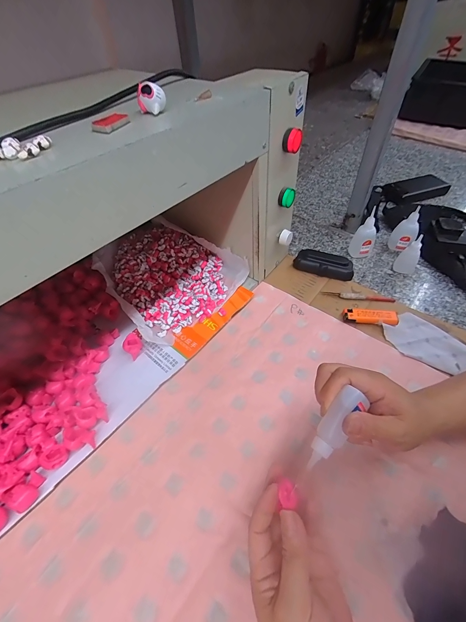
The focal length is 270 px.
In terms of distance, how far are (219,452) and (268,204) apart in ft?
1.100

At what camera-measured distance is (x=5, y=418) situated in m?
0.321

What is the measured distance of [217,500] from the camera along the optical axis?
0.289 meters

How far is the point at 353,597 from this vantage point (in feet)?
0.783

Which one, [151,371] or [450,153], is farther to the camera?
[450,153]

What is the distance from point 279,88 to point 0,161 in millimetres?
273

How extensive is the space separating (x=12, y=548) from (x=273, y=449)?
0.898 ft

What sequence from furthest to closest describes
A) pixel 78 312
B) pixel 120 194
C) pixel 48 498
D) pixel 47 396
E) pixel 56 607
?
pixel 78 312 > pixel 47 396 > pixel 48 498 > pixel 56 607 > pixel 120 194

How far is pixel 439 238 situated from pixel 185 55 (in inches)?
24.41

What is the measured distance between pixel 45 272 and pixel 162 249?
298 millimetres

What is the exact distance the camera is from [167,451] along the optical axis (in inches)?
12.67

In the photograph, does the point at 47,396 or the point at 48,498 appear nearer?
the point at 48,498

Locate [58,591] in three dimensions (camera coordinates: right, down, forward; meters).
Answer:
(-0.158, 0.253, 0.252)

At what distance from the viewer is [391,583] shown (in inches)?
9.47

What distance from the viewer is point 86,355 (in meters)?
0.371

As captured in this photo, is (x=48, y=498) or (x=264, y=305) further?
(x=264, y=305)

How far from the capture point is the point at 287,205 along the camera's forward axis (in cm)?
40.7

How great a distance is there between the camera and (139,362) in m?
0.385

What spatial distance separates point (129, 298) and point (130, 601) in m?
0.351

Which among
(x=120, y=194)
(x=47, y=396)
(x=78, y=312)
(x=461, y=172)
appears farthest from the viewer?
(x=461, y=172)

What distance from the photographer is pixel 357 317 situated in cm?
41.7

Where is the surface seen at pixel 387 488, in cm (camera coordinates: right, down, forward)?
(16.0, 18.4, 27.8)

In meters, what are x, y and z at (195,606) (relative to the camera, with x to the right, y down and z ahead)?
(-0.033, 0.259, 0.241)
